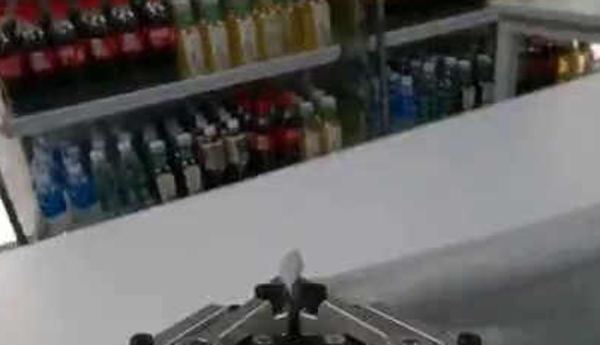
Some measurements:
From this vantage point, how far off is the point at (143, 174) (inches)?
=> 50 in
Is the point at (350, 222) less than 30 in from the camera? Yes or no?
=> yes
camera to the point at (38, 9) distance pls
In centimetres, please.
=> 113 cm
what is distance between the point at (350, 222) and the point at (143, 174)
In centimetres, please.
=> 94 cm
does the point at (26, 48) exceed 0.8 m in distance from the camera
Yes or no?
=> yes
